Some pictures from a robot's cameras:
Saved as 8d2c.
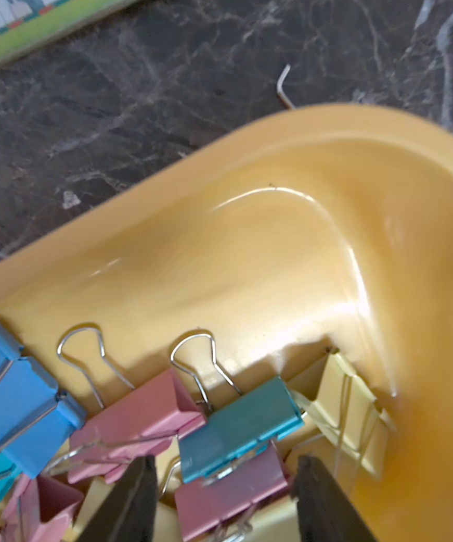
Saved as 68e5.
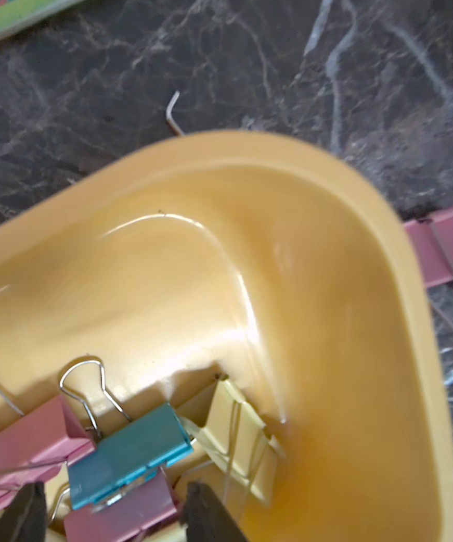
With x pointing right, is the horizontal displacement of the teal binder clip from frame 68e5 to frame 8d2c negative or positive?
Positive
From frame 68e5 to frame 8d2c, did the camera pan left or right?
Left
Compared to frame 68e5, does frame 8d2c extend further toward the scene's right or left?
Left
